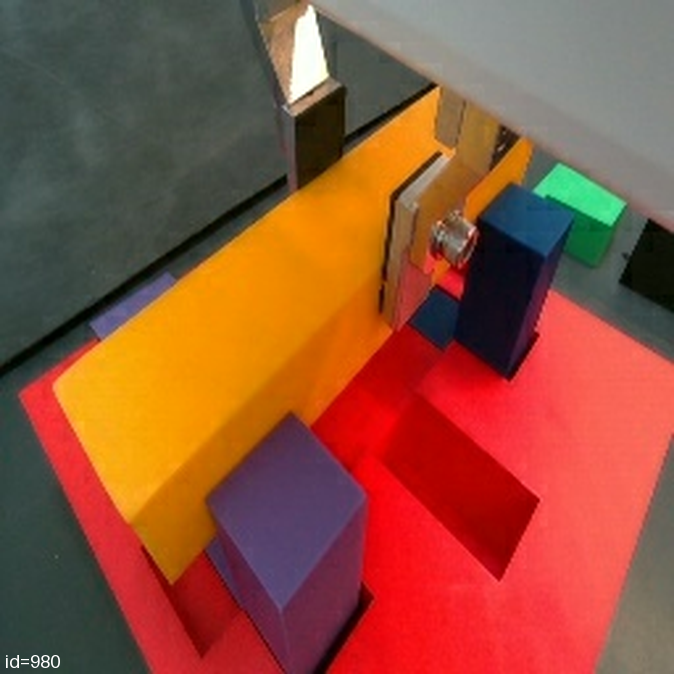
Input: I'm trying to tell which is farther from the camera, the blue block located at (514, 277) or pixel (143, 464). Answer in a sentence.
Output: That would be the blue block located at (514, 277).
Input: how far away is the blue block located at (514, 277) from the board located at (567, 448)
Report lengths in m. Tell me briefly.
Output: 0.061 m
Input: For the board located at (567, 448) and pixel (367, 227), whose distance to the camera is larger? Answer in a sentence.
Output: The board located at (567, 448) is deeper.
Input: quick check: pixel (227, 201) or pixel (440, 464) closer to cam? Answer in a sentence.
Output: Pixel (440, 464) is the nearer one.
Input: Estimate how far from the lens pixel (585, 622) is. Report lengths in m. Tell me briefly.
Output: Roughly 0.140 m.
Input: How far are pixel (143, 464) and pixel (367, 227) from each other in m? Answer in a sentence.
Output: That's roughly 0.081 m.
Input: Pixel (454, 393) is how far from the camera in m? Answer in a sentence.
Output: The depth is 0.193 m.
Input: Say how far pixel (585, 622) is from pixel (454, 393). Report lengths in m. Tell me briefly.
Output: Just about 0.081 m.
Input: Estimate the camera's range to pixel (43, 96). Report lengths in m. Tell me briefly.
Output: 0.293 m, roughly.
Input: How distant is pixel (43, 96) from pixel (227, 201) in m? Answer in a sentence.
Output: It's about 0.141 m.
